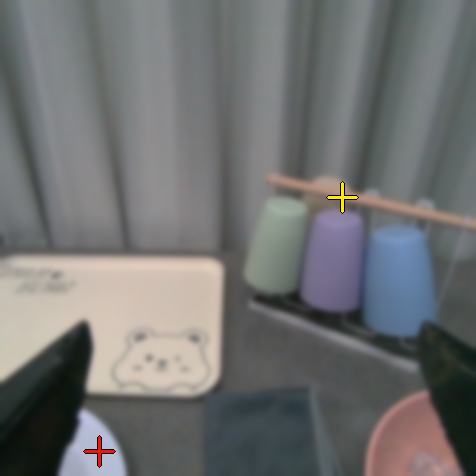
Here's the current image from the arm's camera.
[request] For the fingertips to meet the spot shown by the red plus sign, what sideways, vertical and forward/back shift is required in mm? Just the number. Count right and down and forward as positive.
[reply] [-110, 267, 133]
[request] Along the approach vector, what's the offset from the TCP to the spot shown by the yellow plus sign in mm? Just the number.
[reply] 377
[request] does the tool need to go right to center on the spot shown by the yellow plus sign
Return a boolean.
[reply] true
